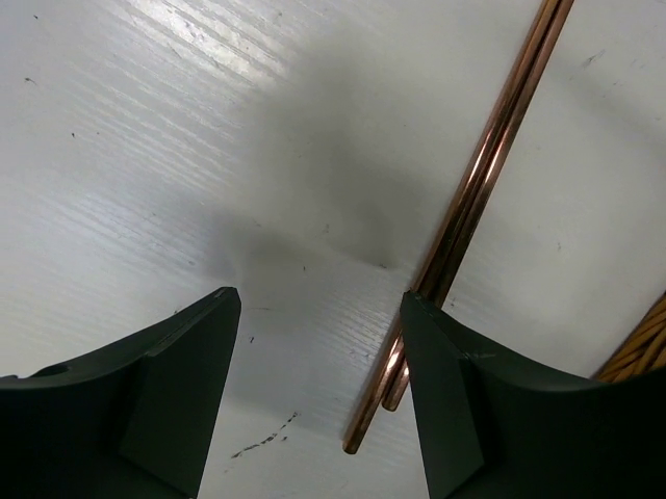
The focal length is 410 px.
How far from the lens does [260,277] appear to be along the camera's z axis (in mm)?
160

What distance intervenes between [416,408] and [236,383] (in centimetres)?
8.7

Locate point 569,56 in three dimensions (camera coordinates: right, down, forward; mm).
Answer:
(83, -69, 141)

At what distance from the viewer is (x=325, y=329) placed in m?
0.170

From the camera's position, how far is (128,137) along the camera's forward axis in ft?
0.454

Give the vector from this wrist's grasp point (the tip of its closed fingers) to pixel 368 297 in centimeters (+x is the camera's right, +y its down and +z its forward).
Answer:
(2.1, 0.2, 1.8)

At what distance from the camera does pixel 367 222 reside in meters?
0.156

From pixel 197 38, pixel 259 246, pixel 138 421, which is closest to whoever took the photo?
pixel 138 421

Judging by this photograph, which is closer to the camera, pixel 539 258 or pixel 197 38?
pixel 197 38

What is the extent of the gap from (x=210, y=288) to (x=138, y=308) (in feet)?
0.097

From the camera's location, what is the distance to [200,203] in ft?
0.486

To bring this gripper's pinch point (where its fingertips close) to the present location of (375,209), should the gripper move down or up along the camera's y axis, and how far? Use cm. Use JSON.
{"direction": "up", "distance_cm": 3.3}

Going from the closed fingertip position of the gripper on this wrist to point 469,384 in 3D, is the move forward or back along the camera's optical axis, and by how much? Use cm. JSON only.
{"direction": "back", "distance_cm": 7.4}

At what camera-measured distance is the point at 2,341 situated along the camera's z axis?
0.525ft

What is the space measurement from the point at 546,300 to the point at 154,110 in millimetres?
171

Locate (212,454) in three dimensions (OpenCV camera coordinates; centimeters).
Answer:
(-5.6, 9.4, 18.8)

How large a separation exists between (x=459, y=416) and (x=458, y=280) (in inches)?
3.67

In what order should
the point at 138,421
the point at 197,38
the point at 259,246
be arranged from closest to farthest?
1. the point at 138,421
2. the point at 197,38
3. the point at 259,246

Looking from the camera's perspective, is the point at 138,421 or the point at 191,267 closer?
the point at 138,421

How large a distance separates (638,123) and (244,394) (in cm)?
19.1

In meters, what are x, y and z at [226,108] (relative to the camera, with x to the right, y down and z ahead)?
(-0.036, -0.049, 0.138)

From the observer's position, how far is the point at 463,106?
14.4cm

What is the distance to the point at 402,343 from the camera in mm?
174

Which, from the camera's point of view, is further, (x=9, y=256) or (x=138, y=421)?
(x=9, y=256)

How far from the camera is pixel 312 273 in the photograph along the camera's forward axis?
16.1 centimetres

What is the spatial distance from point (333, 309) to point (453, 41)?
0.352 ft

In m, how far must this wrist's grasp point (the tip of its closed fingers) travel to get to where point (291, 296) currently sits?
0.018
